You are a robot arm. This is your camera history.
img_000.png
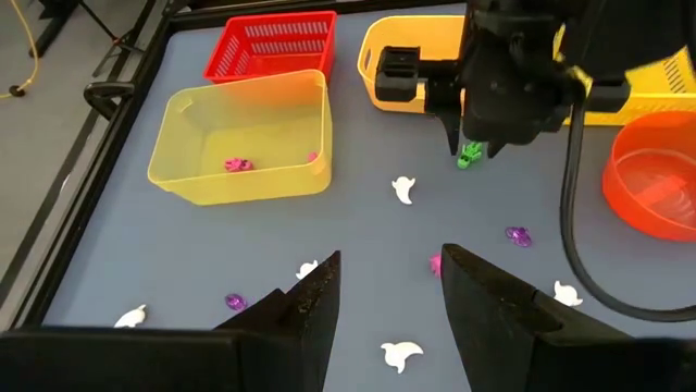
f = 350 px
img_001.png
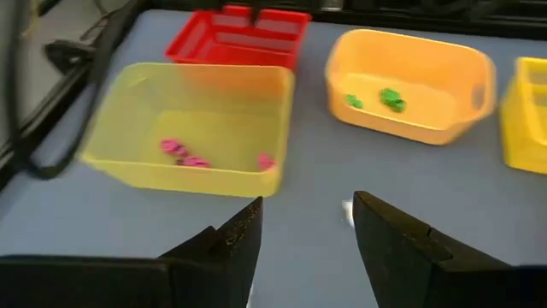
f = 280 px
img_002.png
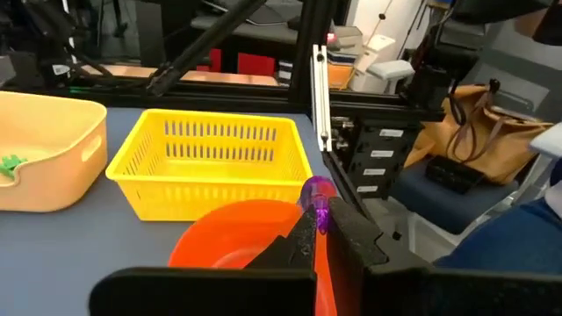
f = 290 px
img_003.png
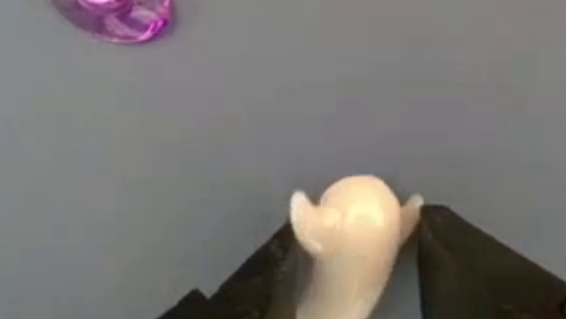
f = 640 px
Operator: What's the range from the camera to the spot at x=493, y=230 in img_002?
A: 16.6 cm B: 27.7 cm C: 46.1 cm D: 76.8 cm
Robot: C
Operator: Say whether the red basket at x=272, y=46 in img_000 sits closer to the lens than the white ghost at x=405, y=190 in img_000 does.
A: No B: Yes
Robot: A
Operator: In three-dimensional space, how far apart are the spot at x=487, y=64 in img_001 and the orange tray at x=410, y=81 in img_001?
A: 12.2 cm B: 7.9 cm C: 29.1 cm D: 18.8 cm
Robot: B
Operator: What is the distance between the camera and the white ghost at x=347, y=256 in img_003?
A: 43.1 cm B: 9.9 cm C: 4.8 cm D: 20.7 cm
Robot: B
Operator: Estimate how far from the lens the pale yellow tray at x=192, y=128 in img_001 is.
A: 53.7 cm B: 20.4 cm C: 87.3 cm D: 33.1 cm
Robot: D
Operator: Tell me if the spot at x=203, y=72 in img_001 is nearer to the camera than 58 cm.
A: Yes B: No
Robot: A
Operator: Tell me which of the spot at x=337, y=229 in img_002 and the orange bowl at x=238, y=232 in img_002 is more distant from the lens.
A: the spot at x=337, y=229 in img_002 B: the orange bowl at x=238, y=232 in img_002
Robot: B
